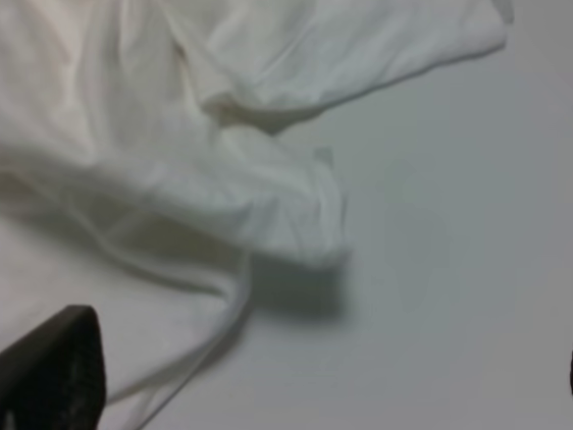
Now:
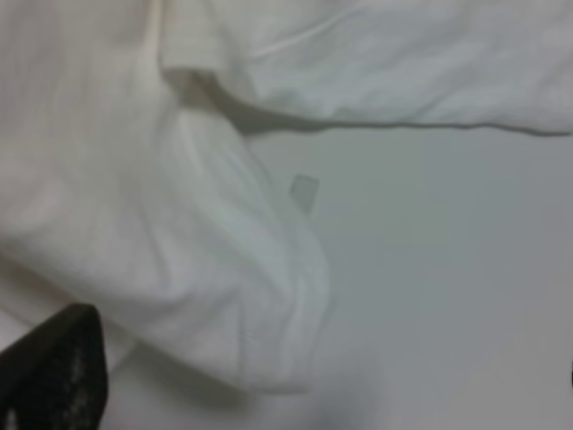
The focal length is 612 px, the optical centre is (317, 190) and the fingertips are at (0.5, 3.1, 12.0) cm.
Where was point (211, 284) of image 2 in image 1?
[260, 196]
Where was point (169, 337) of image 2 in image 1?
[250, 236]
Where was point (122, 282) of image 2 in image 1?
[208, 204]
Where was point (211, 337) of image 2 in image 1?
[274, 231]
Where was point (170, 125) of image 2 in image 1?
[217, 137]
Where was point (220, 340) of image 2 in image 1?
[280, 232]
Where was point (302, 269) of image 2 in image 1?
[320, 183]
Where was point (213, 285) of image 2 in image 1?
[262, 196]
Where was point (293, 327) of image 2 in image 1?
[323, 213]
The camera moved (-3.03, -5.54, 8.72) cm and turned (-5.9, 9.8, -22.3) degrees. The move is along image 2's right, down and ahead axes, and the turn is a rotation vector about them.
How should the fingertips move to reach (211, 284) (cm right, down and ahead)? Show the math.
In image 1: (260, 196)
Lens distortion: small
Corrected for the turn = (260, 196) rotated by (5.9, -9.8, 22.3) degrees = (168, 90)
Parallax in y = 90 - 284 = -194 px
Pixels from centre = 90 - 190 = -100 px
Depth = (focal length × move down - pixels from centre × move ahead) / parallax = (612 × (-5.54) - (-100) × 8.72) / (-194) = (-3390.48 - (-872)) / (-194) = -2518.48 / (-194) = 13.0 cm
Right of the camera = (x - centre x) × depth / focal length = (211 - 317) × 13.0 / 612 = -2.3 cm
Down from the camera = (y - centre y) × depth / focal length = (284 - 190) × 13.0 / 612 = 2.0 cm
From the fingertips = (right, down, depth) - fingertips = (-2.3, 2.0, 13.0) - (0.5, 3.1, 12.0) = (-2.8, -1.1, 1.0) cm
If I closed now, would that point be between the fingertips? maybe
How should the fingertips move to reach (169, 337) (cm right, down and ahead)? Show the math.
In image 1: (250, 236)
Lens distortion: small
Corrected for the turn = (250, 236) rotated by (5.9, -9.8, 22.3) degrees = (143, 124)
Parallax in y = 124 - 337 = -213 px
Pixels from centre = 124 - 190 = -66 px
Depth = (focal length × move down - pixels from centre × move ahead) / parallax = (612 × (-5.54) - (-66) × 8.72) / (-213) = (-3390.48 - (-575.52)) / (-213) = -2814.96 / (-213) = 13.2 cm
Right of the camera = (x - centre x) × depth / focal length = (169 - 317) × 13.2 / 612 = -3.2 cm
Down from the camera = (y - centre y) × depth / focal length = (337 - 190) × 13.2 / 612 = 3.2 cm
From the fingertips = (right, down, depth) - fingertips = (-3.2, 3.2, 13.2) - (0.5, 3.1, 12.0) = (-3.7, 0.1, 1.2) cm
If I closed now, would that point be between the fingertips? maybe
